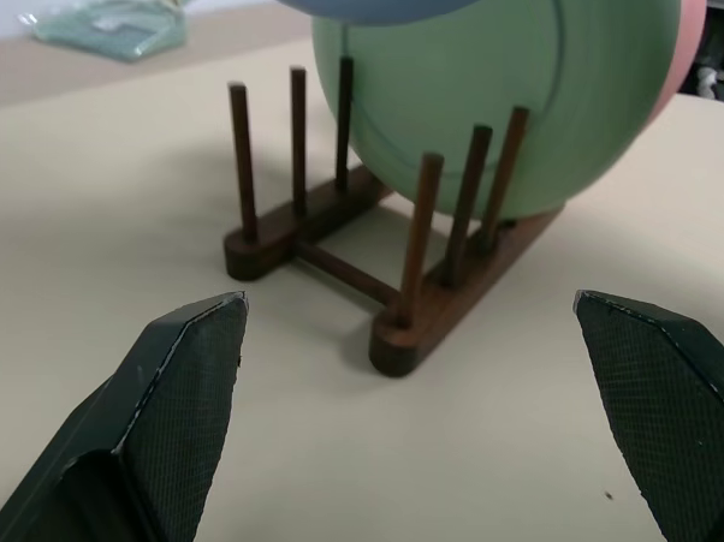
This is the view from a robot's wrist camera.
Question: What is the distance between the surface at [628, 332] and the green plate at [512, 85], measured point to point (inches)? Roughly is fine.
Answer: 7 inches

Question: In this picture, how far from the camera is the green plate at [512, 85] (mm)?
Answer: 224 millimeters

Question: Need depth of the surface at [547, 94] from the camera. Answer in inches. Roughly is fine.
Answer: 9 inches

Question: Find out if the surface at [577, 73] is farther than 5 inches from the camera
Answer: yes

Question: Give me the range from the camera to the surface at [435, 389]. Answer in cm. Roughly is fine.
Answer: 20 centimeters

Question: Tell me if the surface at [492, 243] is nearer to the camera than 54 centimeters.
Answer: yes

